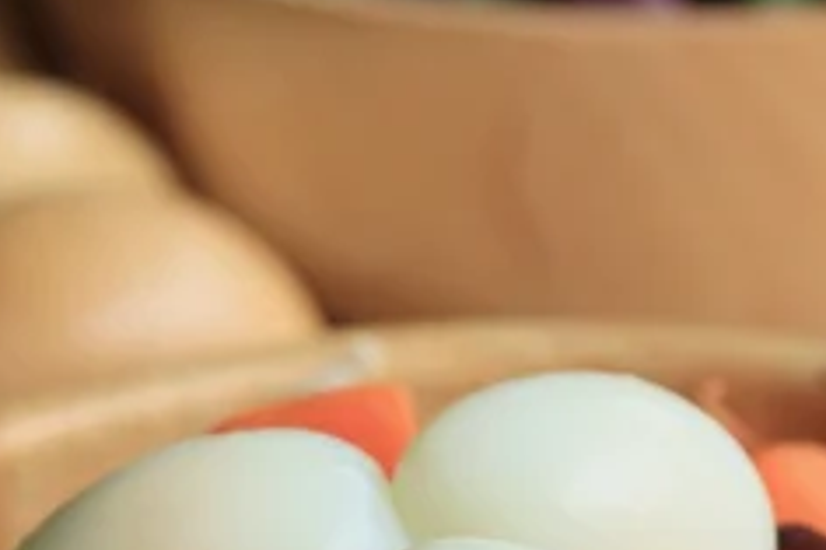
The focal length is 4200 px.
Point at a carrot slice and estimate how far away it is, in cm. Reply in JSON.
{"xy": [344, 418], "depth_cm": 37.4}
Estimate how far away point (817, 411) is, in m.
0.397
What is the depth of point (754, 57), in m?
0.482
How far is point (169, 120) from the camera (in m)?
0.523
